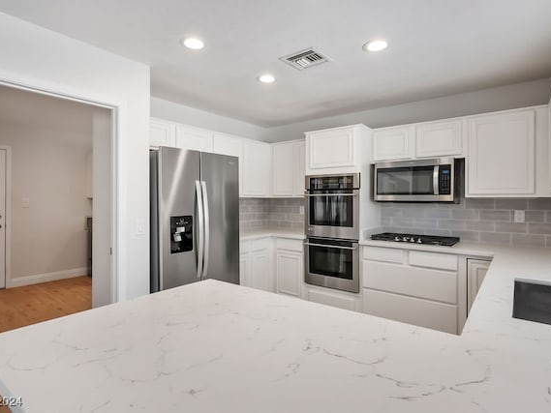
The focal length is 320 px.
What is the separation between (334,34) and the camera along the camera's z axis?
204 centimetres

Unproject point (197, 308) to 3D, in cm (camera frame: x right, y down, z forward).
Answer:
(-29, 38, 117)

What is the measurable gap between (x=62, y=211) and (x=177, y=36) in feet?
14.4

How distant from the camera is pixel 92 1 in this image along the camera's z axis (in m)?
1.73

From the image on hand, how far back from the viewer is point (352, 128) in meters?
3.30

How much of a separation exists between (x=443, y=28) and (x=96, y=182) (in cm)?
280

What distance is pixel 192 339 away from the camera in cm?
91

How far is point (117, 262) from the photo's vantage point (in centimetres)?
236

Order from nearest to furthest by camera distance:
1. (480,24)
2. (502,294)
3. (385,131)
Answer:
1. (502,294)
2. (480,24)
3. (385,131)

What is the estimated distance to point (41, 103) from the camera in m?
3.65

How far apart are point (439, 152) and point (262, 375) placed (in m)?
2.97

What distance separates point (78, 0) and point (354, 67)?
6.22 ft

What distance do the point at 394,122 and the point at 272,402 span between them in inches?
141

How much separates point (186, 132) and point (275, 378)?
2.97 metres

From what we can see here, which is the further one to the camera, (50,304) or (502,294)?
(50,304)

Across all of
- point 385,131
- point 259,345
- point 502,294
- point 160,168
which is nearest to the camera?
point 259,345

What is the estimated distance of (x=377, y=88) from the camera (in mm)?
3036

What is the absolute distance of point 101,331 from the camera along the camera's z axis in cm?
97

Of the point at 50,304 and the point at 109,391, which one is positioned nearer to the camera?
the point at 109,391

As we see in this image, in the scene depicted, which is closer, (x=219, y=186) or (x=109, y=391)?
(x=109, y=391)

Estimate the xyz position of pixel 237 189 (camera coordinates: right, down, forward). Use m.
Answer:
(-0.38, -0.18, 3.18)

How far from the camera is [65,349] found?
2.78 feet

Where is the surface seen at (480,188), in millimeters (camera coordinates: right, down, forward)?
(1867, -168, 2862)
